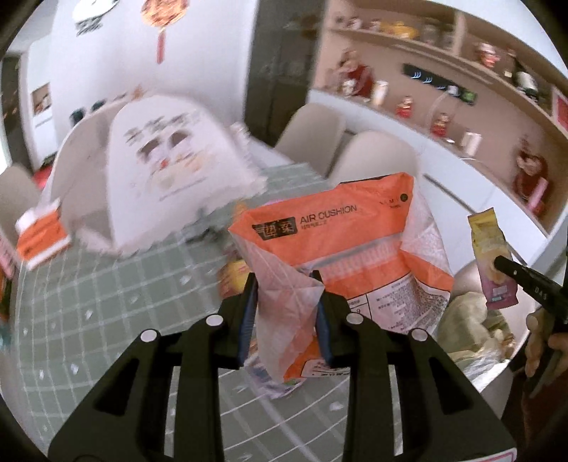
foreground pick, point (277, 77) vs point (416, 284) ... point (416, 284)
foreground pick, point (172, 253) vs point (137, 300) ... point (137, 300)
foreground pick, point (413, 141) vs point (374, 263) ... point (374, 263)
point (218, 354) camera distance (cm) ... 6.1
